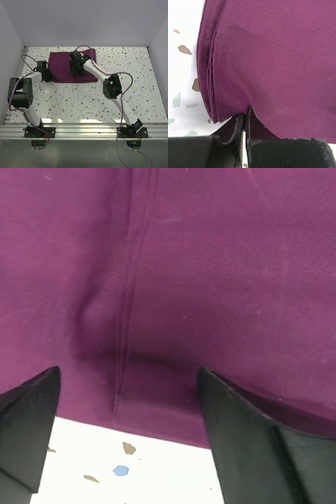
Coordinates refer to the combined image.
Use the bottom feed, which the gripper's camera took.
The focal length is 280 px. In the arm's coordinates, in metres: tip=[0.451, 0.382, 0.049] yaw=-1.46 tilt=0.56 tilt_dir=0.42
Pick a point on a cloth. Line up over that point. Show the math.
Cloth: pixel (195, 266)
Spot straight below the gripper: (134, 358)
Error right in the picture ≈ 0.031 m
Error up in the picture ≈ 0.055 m
Picture right, in the arm's axes = (cos(yaw), sin(yaw)) = (cos(-1.46), sin(-1.46)) = (0.111, -0.994)
Picture up, in the arm's axes = (-sin(yaw), cos(yaw)) = (0.994, 0.111)
Move = error right × picture right + error up × picture up = 0.031 × (0.111, -0.994) + 0.055 × (0.994, 0.111) = (0.058, -0.025) m
Goal = tip + move = (0.451, 0.382) + (0.058, -0.025) = (0.509, 0.357) m
Distance to move = √(0.058² + (-0.025)²) = 0.063 m
Lined up already (within 0.02 m)? 0.063 ≥ 0.02, so no
